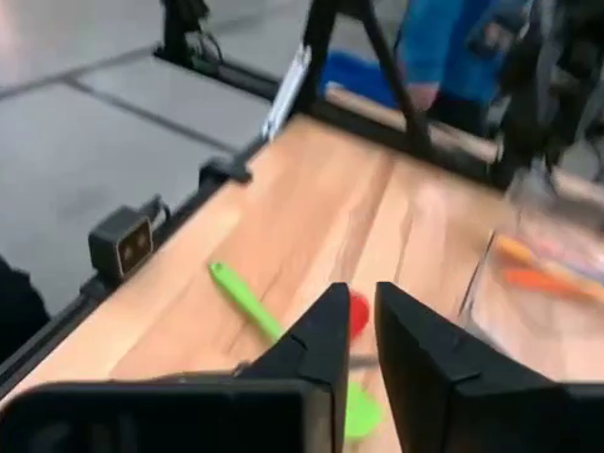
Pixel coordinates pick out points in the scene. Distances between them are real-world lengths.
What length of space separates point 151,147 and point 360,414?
1.86 m

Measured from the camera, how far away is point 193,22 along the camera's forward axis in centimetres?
67.8

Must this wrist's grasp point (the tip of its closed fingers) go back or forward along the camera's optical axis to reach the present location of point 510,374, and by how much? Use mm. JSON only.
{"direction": "back", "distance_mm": 51}

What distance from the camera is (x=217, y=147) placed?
6.742ft

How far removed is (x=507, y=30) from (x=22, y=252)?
4.827 ft

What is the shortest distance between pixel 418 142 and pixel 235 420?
0.67 meters

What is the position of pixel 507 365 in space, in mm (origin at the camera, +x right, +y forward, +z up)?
(32, 61, -22)

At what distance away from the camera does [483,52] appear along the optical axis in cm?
38.0

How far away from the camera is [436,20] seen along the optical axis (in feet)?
2.47

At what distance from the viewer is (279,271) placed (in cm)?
41.7

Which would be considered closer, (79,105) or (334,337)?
(334,337)

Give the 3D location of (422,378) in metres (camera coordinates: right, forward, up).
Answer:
(0.021, 0.068, -0.026)

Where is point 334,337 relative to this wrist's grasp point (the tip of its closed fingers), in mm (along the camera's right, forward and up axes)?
(-10, -37, -1)

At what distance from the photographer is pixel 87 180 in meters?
1.65

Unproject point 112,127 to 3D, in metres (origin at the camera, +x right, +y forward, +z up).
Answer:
(-0.908, 1.983, 0.475)

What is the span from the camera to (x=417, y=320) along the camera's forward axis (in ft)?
0.26

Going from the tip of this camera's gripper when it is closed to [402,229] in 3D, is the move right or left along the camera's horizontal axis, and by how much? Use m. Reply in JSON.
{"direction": "right", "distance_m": 0.114}

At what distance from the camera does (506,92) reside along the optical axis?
38.6 cm

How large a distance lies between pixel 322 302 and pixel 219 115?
237.4 cm

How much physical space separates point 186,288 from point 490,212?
46.4 centimetres

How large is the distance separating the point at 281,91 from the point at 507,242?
399mm

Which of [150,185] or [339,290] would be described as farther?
[150,185]

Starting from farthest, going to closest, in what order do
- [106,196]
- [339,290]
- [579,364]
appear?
1. [106,196]
2. [579,364]
3. [339,290]

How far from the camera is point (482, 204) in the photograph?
2.026ft

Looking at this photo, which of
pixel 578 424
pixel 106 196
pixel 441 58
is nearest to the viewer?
pixel 578 424

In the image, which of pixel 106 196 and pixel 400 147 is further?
pixel 106 196

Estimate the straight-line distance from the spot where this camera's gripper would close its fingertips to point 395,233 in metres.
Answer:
0.41
